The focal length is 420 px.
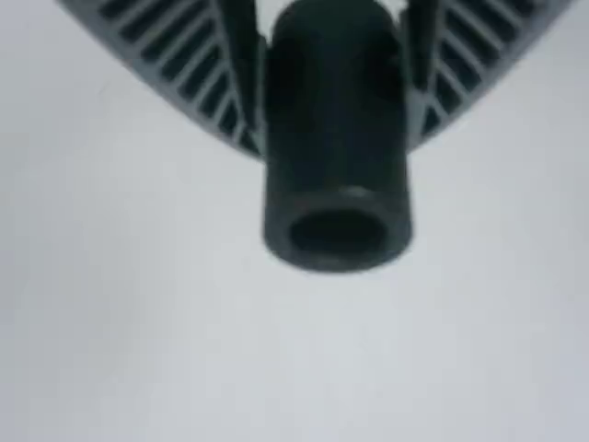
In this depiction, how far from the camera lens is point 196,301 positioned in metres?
0.266

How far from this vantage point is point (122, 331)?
0.270 meters

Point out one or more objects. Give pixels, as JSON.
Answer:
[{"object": "black sleeve", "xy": [335, 184]}]

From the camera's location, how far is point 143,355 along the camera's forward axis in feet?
0.911

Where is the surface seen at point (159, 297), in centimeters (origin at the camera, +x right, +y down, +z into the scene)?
(-8.1, 5.2, 26.3)

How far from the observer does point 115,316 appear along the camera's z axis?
26.6 cm

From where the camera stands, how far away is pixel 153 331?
272mm

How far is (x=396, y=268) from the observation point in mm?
267

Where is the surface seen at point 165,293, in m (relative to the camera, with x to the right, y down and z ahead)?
(-0.078, 0.049, 0.262)

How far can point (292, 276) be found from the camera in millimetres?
264

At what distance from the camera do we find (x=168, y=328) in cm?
27.1
